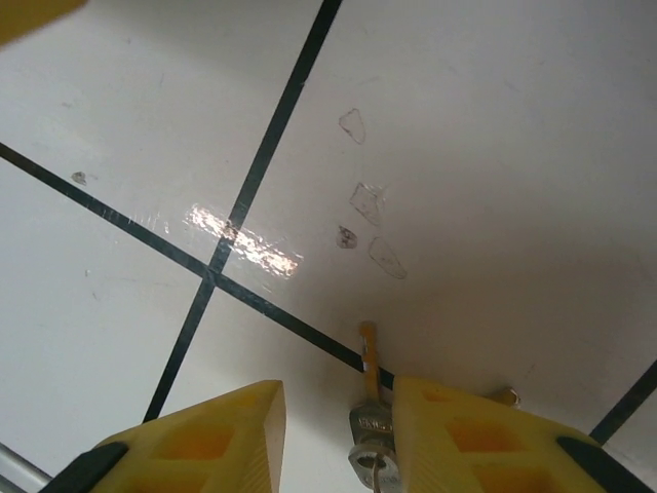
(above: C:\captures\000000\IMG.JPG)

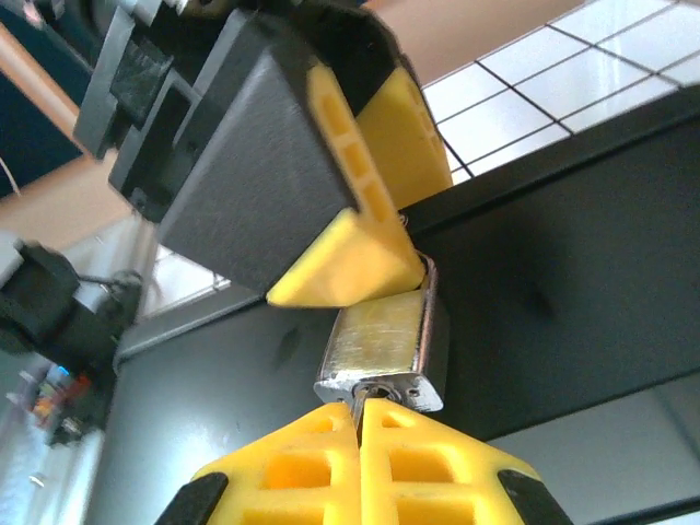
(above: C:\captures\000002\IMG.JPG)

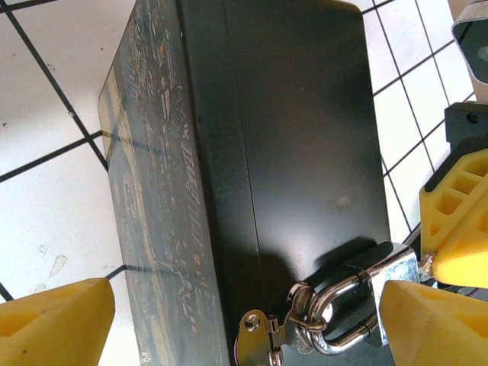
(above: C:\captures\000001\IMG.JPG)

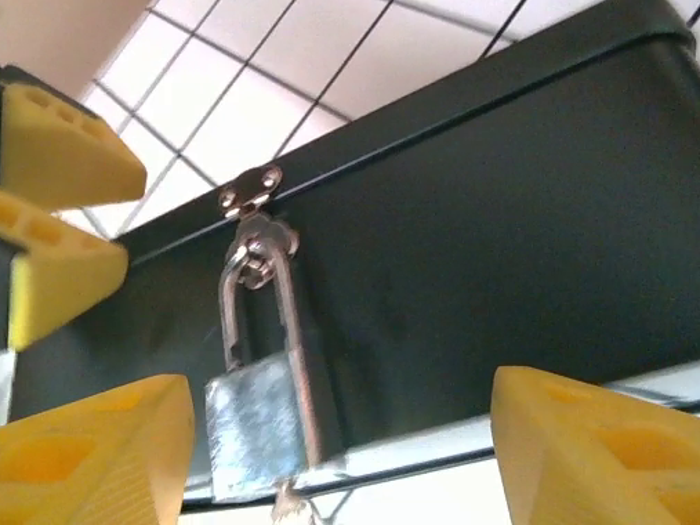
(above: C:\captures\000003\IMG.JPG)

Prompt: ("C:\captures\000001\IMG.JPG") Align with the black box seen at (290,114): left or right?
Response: right

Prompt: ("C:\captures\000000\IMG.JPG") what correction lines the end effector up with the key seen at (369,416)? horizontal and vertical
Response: 0.8 cm right and 1.1 cm down

